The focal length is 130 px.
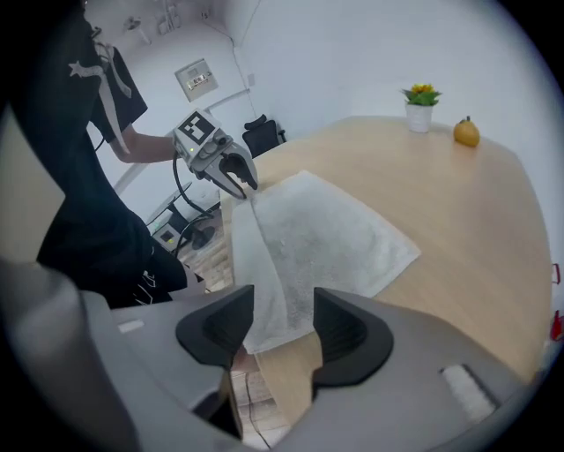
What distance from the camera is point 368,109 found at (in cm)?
62.5

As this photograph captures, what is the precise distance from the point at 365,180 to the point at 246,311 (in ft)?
0.908

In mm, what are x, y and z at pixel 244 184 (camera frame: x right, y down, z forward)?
(-136, -124, 430)

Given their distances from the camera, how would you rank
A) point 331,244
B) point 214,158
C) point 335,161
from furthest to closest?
point 335,161 → point 214,158 → point 331,244

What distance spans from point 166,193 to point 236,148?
226.8cm

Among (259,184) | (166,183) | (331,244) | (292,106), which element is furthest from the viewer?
(166,183)

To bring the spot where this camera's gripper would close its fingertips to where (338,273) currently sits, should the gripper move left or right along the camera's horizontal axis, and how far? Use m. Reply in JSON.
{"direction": "right", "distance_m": 0.067}

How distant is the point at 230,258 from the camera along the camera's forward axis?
21.6 centimetres

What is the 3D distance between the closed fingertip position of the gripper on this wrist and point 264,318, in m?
0.062

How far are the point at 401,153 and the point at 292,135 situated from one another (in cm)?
164.2

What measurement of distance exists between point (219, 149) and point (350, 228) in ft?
0.942

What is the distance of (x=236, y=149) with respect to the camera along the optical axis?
0.869 ft

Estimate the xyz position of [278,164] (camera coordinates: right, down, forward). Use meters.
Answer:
(-0.021, -0.203, 0.453)

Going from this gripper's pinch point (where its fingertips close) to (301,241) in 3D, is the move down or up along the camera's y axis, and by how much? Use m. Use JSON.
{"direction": "up", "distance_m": 0.025}

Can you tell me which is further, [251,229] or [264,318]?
[251,229]

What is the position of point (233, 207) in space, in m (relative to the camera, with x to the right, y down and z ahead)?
(-0.135, -0.037, 0.341)

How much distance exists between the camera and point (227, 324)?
6.6 centimetres

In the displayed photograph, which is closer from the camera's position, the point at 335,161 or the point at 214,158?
the point at 214,158

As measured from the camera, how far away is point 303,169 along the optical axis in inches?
13.96

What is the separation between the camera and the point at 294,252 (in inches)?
6.98

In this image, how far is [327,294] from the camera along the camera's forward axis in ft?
0.249

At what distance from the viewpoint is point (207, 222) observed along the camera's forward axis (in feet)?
6.662

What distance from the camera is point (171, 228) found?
5.264 ft

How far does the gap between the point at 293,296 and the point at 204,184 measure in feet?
7.805

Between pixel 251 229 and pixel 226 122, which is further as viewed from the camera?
pixel 226 122

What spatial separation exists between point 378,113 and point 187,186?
6.149 ft

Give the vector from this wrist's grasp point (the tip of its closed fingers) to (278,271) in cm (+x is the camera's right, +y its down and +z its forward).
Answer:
(-0.1, 1.2, 6.0)
